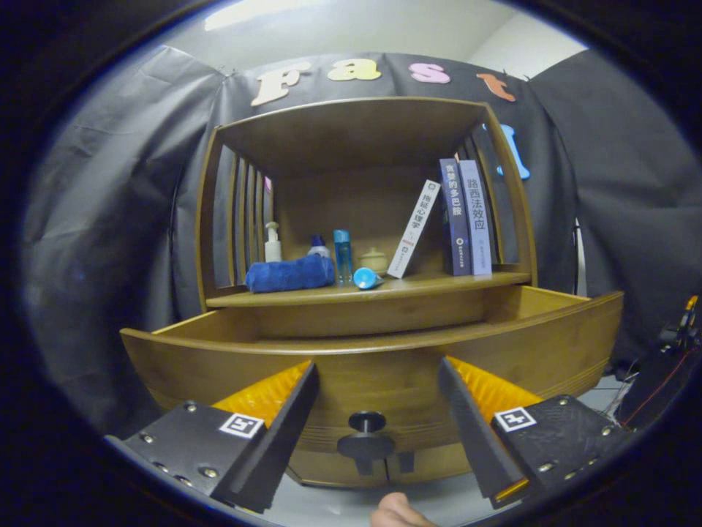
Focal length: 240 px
From the camera's viewpoint, the farther of the spot at 485,116 and the spot at 420,170 is the spot at 420,170.
From where the picture was taken, the spot at 495,217 is about 16.2 inches away.
From the viewpoint of this photo, the spot at 385,229 is 27.2 inches away.
distance from the spot at 385,229 to the spot at 499,236 is roughly 13.7 inches
The photo places the spot at 346,133 at a depth of 18.4 inches.
Going straight from the spot at 495,217 to the spot at 325,192 covers 19.3 inches.
